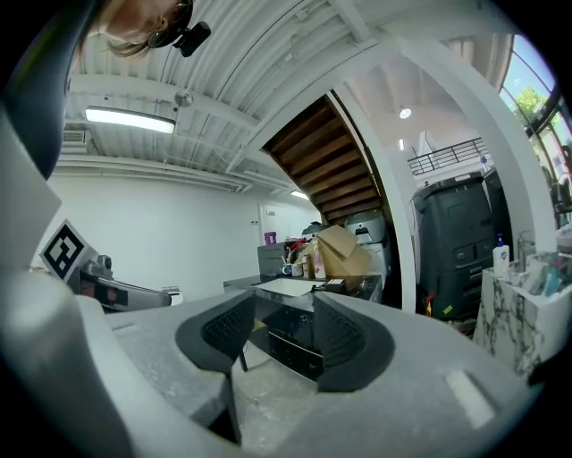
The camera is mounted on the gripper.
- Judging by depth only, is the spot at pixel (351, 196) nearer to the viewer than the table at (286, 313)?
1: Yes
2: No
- 2
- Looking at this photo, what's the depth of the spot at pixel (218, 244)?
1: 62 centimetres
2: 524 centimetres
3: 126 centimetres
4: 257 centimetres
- 4
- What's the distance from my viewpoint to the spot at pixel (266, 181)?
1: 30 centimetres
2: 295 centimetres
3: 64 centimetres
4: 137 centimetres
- 2
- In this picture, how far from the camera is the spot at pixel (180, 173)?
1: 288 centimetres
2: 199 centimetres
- 2
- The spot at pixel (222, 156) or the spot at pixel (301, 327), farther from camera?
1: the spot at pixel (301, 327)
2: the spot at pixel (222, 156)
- 2
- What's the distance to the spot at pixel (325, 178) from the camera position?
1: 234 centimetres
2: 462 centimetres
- 1
